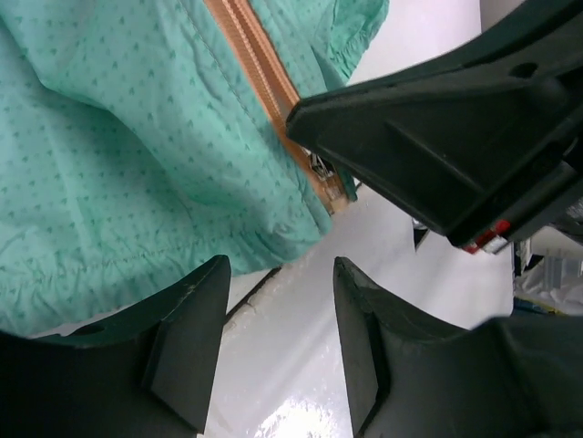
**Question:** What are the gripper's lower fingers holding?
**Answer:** Nothing is clearly held between them; the gap shows a pale surface.

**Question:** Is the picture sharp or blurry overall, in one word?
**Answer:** Blurry

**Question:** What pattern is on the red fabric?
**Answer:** The fabric is teal, not red, with small dots.

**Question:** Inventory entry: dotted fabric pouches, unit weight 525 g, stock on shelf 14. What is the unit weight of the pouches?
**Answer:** 525 g

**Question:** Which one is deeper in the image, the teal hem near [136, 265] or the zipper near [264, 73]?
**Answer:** teal hem

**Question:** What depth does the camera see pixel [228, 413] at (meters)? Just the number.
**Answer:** 0.220

